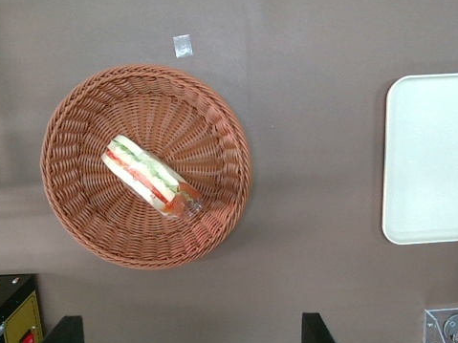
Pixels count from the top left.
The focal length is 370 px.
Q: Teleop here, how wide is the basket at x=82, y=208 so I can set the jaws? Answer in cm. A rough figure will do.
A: 30 cm
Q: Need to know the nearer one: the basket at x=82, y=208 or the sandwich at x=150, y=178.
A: The sandwich
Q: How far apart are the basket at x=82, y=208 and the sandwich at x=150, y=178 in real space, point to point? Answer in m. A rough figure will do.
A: 0.15 m
